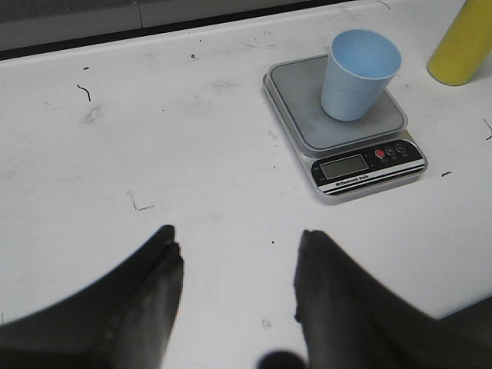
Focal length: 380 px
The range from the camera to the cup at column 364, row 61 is 43.6cm.
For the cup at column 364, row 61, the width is 6.9cm.
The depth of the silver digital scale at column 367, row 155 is 44.8cm.
